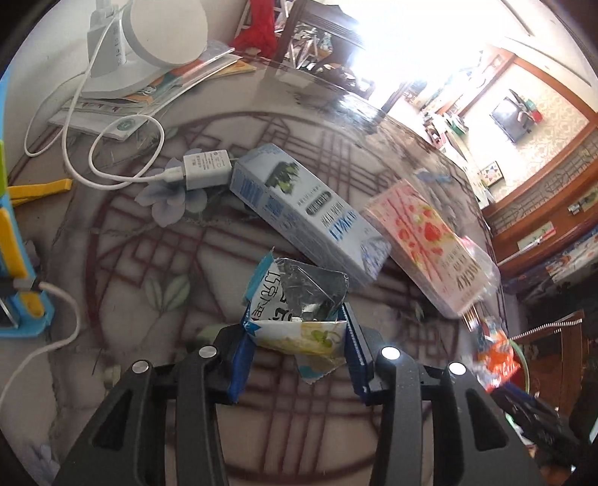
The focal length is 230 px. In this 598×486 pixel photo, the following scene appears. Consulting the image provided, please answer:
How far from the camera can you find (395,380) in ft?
0.20

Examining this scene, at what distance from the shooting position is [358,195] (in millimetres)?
275

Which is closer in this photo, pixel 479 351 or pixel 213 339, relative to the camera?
pixel 213 339

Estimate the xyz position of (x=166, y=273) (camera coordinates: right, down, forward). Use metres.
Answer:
(-0.099, 0.022, 0.152)

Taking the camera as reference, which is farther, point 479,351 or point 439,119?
point 439,119

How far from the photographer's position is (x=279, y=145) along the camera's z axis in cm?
26.4

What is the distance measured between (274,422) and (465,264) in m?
0.23

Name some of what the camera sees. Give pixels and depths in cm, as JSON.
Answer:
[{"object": "torn blue-and-yellow foil wrapper", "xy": [300, 315], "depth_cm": 9.7}]

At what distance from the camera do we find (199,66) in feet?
0.84

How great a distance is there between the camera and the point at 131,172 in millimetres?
174

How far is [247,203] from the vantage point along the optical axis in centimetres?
20.3

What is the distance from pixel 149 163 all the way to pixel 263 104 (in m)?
0.20

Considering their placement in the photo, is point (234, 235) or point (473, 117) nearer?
point (234, 235)

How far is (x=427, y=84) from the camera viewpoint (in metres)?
3.30

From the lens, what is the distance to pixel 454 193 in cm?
43.3

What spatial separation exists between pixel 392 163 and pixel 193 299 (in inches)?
14.05

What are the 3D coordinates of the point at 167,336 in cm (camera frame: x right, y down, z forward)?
(-9.1, 6.4, 13.3)

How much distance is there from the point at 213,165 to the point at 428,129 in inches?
156.37
